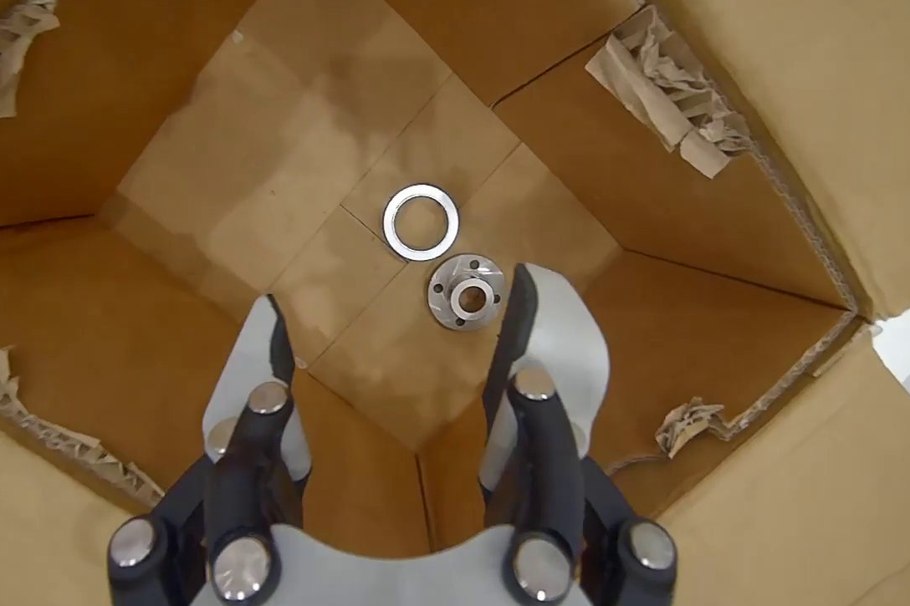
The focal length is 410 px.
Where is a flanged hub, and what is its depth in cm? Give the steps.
Location: (467, 293)
Endpoints: (455, 330), (475, 254)
Apparent size = √((475 - 455)² + (330 - 254)²) = 79 px
Real size ≈ 5.5 cm
Distance from the camera = focal length · real size / apparent size = 410 · 5.5 / 79 = 28.5 cm
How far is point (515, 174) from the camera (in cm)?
27.1
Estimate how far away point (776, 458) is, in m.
0.152
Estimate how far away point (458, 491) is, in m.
0.255
